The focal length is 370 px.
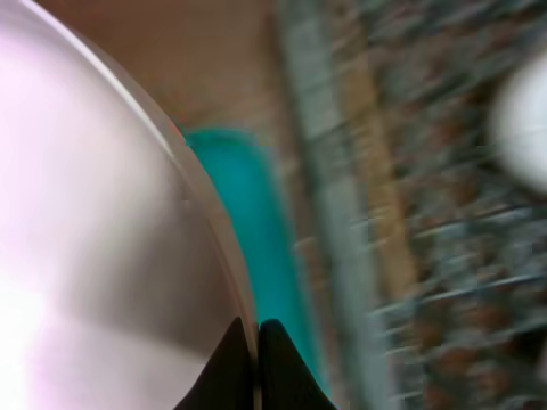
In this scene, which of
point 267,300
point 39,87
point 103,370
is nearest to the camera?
point 39,87

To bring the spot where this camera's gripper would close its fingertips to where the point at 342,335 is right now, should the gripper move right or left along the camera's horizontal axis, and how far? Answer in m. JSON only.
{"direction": "right", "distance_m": 0.062}

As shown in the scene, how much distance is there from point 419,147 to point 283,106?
4.75 inches

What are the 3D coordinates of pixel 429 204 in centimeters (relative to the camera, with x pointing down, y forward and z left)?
(-0.1, 31.3, -12.9)

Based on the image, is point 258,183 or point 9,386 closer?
point 9,386

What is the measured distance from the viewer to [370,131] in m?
0.316

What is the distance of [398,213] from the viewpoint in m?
0.311

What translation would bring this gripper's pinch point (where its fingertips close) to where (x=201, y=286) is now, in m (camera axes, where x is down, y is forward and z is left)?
(-0.013, 0.001, 0.014)

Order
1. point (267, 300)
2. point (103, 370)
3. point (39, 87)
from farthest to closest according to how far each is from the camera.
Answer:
point (267, 300) > point (103, 370) > point (39, 87)

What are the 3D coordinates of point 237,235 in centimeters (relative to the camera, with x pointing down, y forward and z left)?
(2.5, 31.1, 3.1)

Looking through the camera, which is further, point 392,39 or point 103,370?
point 392,39

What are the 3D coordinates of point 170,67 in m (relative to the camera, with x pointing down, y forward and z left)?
(-0.119, 0.314, 0.089)

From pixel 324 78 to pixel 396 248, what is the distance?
15.5 centimetres

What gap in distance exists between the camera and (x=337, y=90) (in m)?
0.315

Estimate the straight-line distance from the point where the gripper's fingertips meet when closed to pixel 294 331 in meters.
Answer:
0.226

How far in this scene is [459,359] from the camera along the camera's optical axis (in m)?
0.312

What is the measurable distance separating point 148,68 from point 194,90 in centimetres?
4.4

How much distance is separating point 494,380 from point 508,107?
22.1cm

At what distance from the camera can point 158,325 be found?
101mm

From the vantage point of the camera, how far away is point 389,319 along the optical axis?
30.8cm

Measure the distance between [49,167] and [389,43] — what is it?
0.305 m

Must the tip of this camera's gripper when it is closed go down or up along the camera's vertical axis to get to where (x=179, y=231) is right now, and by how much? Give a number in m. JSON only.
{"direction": "up", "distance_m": 0.028}

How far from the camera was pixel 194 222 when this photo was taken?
0.303 feet

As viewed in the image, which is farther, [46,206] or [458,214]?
[458,214]

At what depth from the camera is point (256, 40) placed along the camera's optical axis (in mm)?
319

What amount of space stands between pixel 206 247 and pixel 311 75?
25.5 cm

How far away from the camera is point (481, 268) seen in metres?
0.311
